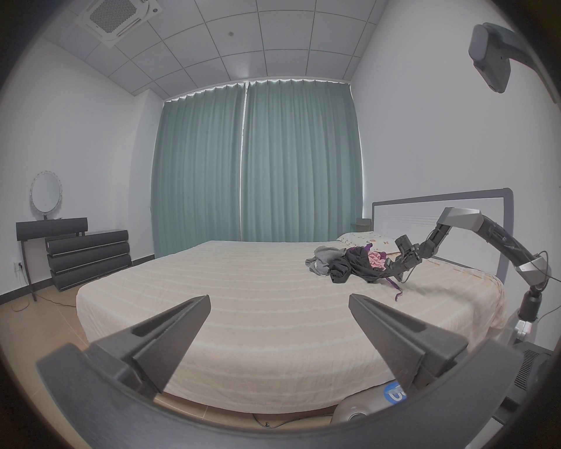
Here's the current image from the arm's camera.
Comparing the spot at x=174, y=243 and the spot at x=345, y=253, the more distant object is the spot at x=174, y=243.
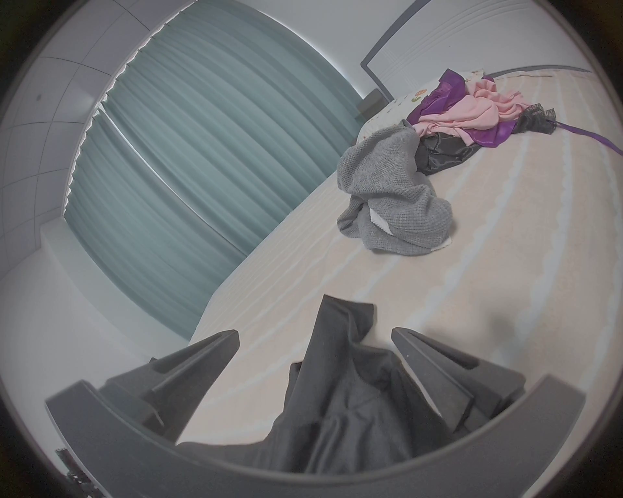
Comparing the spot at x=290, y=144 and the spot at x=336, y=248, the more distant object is the spot at x=290, y=144.
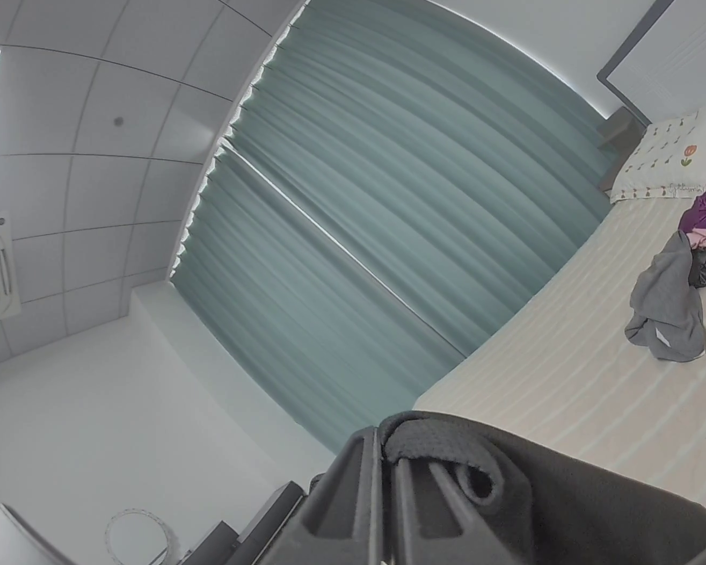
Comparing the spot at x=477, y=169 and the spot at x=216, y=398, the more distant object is the spot at x=216, y=398.
